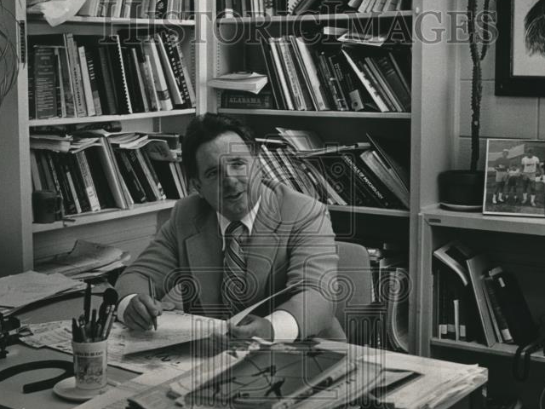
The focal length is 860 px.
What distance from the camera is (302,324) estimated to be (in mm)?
2160

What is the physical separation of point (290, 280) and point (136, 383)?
27.6 inches

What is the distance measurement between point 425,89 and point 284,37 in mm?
659

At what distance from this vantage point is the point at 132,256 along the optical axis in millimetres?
3558

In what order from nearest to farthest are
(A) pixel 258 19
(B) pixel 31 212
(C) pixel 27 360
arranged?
(C) pixel 27 360
(B) pixel 31 212
(A) pixel 258 19

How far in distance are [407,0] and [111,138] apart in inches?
48.6

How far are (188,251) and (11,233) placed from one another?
800 millimetres

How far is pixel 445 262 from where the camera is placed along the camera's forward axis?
122 inches

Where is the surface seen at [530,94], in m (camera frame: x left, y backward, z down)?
(-0.94, -3.13, -0.40)

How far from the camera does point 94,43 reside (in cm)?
324

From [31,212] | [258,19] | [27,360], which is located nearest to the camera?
[27,360]

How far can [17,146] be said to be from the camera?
2.87 m

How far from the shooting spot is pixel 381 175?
331 cm

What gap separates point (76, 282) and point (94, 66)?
1039 mm

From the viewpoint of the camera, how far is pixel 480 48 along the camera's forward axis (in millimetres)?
3209

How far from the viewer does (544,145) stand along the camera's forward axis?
3.02 meters

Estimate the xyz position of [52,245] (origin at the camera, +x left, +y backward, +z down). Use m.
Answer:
(0.81, -3.18, 0.15)

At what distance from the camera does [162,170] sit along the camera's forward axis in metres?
3.55

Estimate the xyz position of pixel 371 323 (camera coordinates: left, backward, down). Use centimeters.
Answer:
(-37, -322, 44)

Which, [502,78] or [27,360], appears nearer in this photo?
[27,360]

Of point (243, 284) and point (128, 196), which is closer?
point (243, 284)

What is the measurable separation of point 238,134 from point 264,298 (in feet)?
1.52
